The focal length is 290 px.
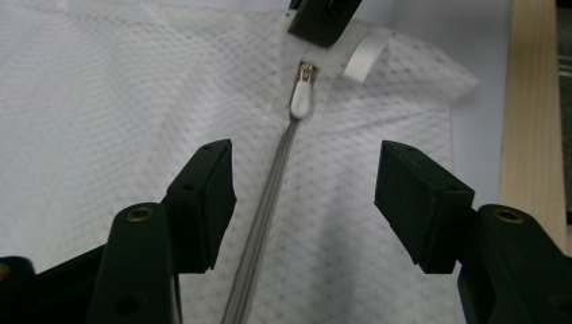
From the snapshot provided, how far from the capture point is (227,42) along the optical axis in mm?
182

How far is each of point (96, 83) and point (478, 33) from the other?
0.25m

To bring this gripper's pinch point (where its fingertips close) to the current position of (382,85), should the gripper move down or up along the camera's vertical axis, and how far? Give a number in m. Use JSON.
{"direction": "up", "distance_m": 0.043}

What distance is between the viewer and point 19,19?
0.759 feet

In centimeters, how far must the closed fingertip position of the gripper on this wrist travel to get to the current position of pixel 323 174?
4.1

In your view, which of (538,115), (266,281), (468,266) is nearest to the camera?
(468,266)

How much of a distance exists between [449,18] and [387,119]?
93mm

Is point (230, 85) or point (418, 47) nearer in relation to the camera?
point (418, 47)

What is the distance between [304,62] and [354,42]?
0.093ft

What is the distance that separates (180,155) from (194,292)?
72 millimetres

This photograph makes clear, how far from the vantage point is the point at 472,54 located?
0.18m

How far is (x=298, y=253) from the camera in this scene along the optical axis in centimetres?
13.6

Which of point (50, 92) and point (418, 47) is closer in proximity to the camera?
point (418, 47)

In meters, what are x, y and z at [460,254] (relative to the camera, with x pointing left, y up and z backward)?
(-0.047, -0.025, -0.078)

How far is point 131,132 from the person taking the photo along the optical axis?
0.17 metres

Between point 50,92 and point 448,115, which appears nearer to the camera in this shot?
point 448,115

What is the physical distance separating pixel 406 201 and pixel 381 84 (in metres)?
0.09

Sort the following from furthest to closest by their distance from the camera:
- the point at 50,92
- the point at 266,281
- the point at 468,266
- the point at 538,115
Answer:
the point at 50,92, the point at 538,115, the point at 266,281, the point at 468,266

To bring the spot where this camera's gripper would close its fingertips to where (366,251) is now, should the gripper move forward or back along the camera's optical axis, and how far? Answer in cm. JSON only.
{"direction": "forward", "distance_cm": 2.1}

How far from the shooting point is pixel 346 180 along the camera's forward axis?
5.85 inches

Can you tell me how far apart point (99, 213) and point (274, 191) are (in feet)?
0.31

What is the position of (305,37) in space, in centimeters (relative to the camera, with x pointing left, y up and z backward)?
(-1.0, 6.3, -14.7)

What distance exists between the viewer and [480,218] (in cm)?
7.1

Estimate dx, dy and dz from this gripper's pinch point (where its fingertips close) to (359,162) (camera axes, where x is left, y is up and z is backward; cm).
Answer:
(-2.8, 0.2, -4.0)

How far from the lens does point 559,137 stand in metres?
0.15

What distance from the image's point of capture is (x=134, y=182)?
15.8 centimetres

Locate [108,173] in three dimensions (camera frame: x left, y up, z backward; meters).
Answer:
(0.100, -0.006, -0.163)
